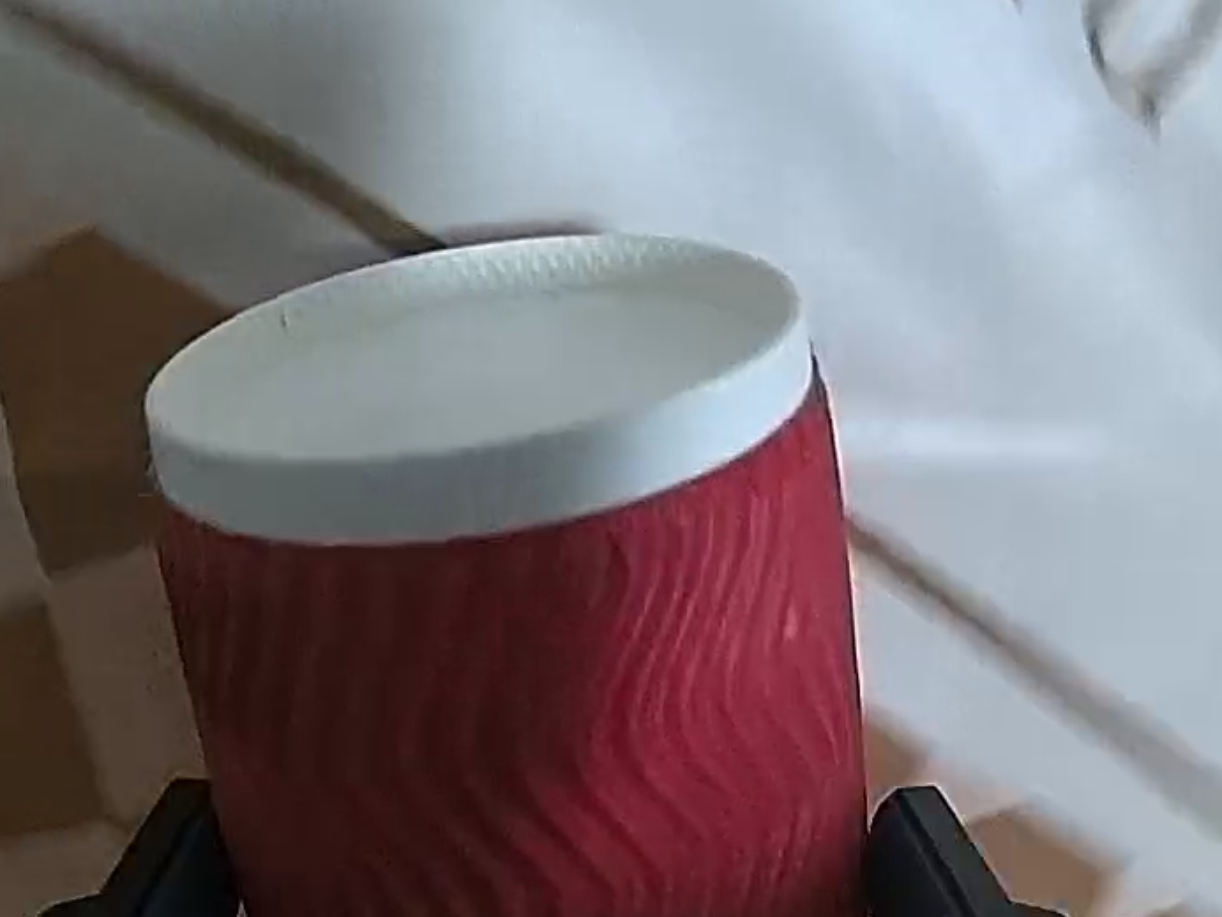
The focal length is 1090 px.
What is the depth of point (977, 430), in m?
0.13
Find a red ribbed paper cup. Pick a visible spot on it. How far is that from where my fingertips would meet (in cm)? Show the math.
Where the fingertips would meet: pixel (558, 814), depth ≈ 12.9 cm
Red ribbed paper cup: pixel (505, 548), depth ≈ 7.5 cm
Ahead = object depth - fingertip depth = 7.5 - 12.9 = -5.4 cm
Right of the fingertips ≈ -0.4 cm
Down from the fingertips ≈ -3.4 cm
Distance = √(ahead² + right² + down²) = √((-5.4)² + (-0.4)² + (-3.4)²) = 6.4 cm
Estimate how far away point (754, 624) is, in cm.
8.4
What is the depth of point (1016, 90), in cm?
11.2
